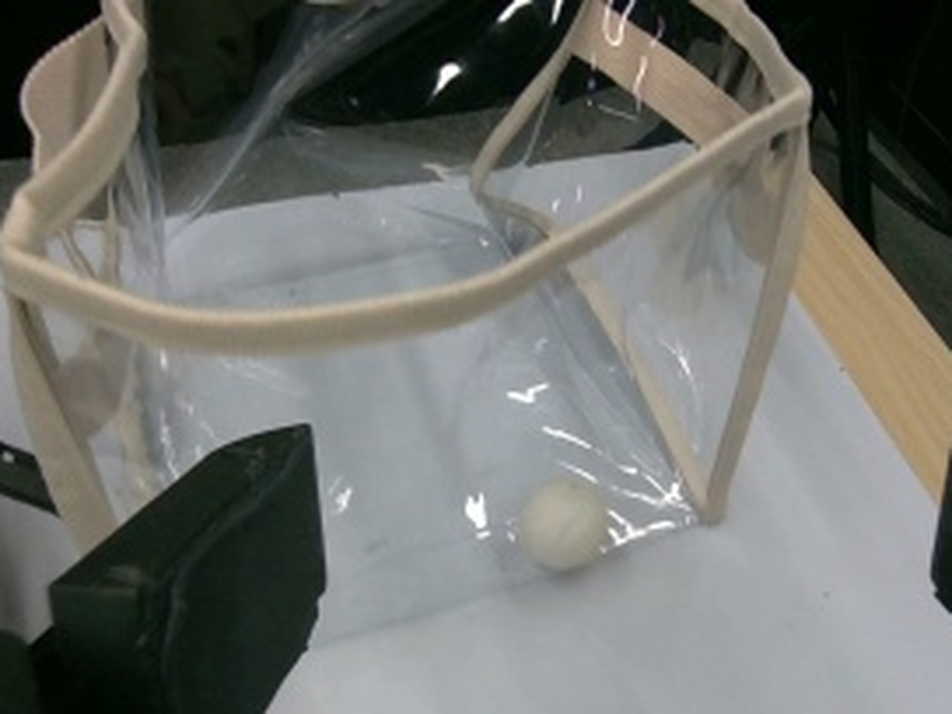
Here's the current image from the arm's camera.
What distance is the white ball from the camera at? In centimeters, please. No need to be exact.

35 cm or so.

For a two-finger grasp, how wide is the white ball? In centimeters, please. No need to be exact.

It measures about 4 cm.

